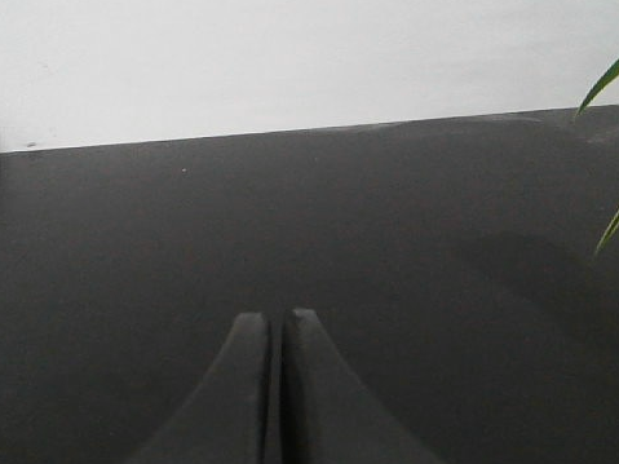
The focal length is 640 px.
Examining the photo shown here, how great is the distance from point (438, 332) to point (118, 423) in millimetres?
208

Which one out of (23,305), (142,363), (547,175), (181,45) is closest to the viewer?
(142,363)

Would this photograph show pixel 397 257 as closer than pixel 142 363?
No

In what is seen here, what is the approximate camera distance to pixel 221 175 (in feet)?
2.352

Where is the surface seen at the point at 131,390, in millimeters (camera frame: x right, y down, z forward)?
(-108, 97, 389)

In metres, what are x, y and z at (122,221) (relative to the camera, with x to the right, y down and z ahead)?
(-0.184, -0.010, 0.618)

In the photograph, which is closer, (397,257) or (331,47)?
(397,257)

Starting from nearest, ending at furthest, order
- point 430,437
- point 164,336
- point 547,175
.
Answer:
point 430,437 < point 164,336 < point 547,175

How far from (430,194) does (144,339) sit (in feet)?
1.075

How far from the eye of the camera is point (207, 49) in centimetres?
80.9

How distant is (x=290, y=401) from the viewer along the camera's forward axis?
105 mm

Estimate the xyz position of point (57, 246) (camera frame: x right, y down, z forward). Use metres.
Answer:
(-0.231, 0.013, 0.577)

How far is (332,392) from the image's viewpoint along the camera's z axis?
0.090 meters

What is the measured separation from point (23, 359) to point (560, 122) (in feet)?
2.246

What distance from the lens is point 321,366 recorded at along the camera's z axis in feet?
0.316

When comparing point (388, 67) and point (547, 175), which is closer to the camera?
point (547, 175)

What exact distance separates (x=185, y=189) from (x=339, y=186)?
6.57 inches

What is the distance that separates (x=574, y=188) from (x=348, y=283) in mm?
287

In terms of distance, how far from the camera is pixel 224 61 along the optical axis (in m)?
0.817

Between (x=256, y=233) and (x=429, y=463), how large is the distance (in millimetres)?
508

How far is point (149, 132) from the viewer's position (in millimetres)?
850

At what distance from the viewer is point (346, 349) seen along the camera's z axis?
0.416 metres

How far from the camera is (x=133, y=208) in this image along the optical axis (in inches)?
25.43
